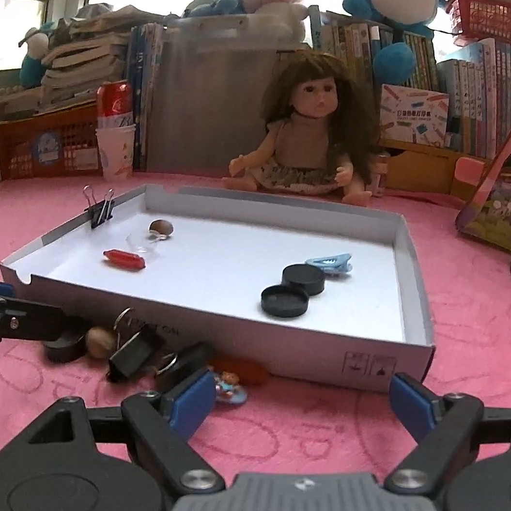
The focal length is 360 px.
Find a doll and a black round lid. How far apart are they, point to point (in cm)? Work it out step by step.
Doll: pixel (316, 147), depth ≈ 50.7 cm
Black round lid: pixel (308, 278), depth ≈ 27.3 cm
Gap across the image ≈ 20.2 cm
Depth gap = 50.7 - 27.3 = 23.4 cm
Total distance = √(gap across the image² + depth gap²) = √(20.2² + 23.4²) = 30.9 cm
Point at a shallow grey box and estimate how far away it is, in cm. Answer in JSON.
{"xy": [367, 317], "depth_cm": 25.2}
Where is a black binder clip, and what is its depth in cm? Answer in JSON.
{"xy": [98, 210], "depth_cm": 31.2}
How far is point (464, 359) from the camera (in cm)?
21.9
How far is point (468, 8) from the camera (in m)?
0.461
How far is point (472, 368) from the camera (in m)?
0.211
